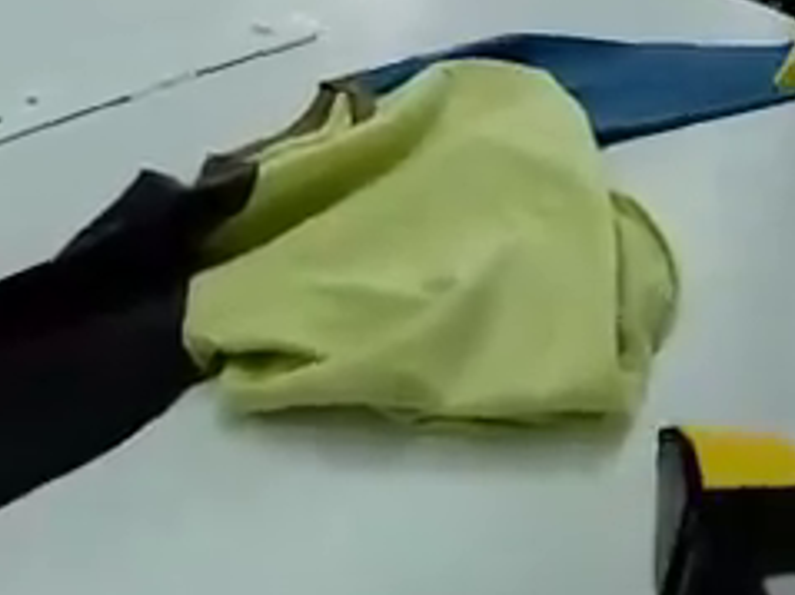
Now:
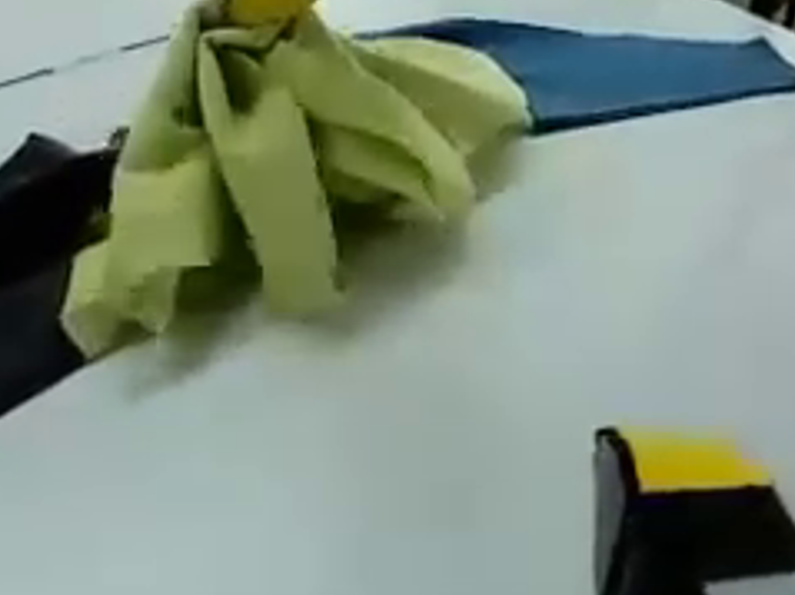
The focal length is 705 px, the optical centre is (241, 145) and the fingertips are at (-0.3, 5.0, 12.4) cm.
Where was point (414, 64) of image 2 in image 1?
[481, 87]
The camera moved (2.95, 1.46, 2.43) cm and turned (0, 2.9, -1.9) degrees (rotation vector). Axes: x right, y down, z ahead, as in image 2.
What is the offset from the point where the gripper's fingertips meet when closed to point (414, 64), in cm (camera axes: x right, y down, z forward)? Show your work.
In image 1: (481, 87)
Lens distortion: too large to triangulate
Estimated depth ≈ 34.9 cm
Right of the camera ≈ 8.8 cm
Down from the camera ≈ -4.1 cm
Offset = (right, down, depth) - fingertips = (8.8, -4.1, 34.9) - (-0.3, 5.0, 12.4) = (9.1, -9.1, 22.5) cm
Between the fingers? no
